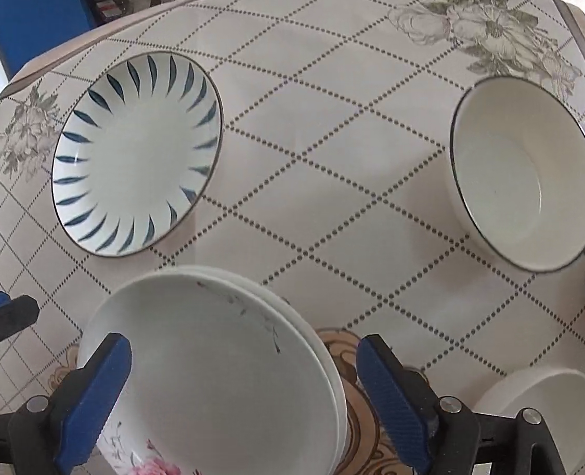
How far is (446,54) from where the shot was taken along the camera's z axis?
0.211 metres

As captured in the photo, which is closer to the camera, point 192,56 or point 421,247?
point 421,247

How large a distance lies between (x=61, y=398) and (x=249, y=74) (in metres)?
0.254

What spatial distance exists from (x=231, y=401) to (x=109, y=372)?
13.3 cm

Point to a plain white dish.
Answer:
(542, 397)

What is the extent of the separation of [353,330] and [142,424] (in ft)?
0.603

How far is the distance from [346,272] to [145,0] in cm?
95.7

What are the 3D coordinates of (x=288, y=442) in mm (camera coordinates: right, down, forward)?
(2, 134, 181)

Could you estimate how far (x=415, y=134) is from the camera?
21.3cm

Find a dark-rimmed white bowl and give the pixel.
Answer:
(526, 179)

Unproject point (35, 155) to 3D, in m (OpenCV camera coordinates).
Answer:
(-0.305, -0.107, 0.289)

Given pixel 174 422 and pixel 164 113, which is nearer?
pixel 174 422

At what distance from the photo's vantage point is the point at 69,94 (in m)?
0.285

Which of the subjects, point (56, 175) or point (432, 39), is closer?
point (432, 39)

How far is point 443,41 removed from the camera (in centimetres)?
21.2

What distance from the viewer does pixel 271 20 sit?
24.1cm

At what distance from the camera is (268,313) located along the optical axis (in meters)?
0.178

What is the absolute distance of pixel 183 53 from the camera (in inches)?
10.05

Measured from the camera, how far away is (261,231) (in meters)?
0.228
